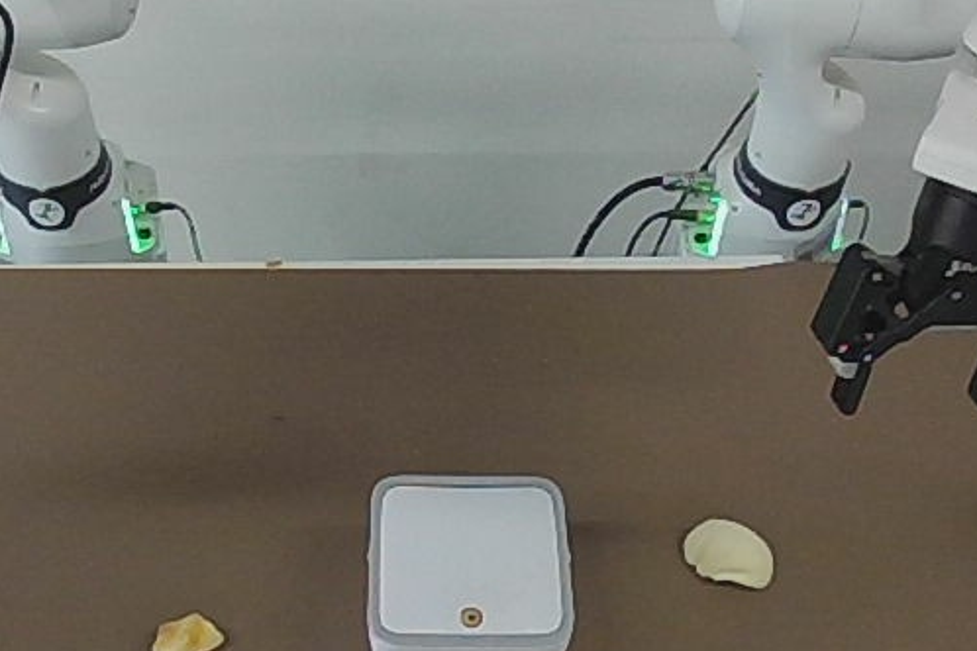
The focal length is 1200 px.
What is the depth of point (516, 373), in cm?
116.9
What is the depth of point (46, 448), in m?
1.10
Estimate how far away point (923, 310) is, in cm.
66.8
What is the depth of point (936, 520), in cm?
106.7
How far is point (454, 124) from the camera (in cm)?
186.6
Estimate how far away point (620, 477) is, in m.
1.09
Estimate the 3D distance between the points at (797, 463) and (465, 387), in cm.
31.6
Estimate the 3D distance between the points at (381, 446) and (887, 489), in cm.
45.9
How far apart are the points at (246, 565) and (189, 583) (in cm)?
5.0
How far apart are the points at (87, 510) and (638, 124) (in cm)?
119.5
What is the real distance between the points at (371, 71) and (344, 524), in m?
0.97
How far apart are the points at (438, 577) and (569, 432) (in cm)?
29.6
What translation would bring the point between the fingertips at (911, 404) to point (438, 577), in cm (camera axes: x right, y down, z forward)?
-28.8, 11.5, 14.6
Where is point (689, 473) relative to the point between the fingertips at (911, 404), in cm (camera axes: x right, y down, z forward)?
-5.9, 3.4, 36.5
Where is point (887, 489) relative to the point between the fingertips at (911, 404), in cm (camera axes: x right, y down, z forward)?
11.7, 4.8, 35.0
